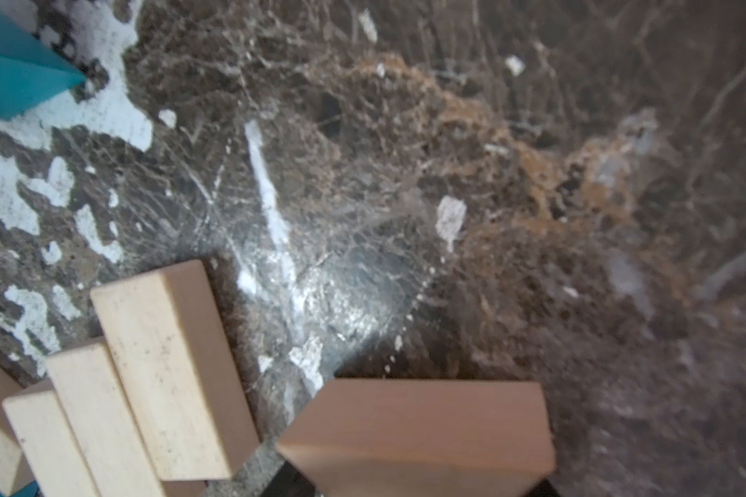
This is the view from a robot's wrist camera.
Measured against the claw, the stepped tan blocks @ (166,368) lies left.
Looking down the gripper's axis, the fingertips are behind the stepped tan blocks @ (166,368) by 1.6 centimeters.
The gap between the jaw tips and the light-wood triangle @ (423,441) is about 2.8 centimeters.
